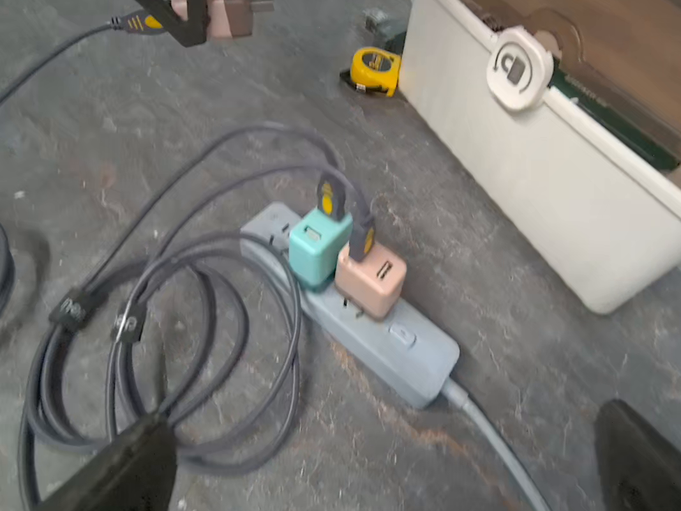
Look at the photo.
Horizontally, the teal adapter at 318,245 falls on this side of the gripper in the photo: left
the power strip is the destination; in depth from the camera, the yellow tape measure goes closer
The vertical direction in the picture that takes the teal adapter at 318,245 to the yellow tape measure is up.
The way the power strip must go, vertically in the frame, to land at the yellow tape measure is up.
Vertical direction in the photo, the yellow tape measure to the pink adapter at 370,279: down.
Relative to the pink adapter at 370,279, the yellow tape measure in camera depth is farther.
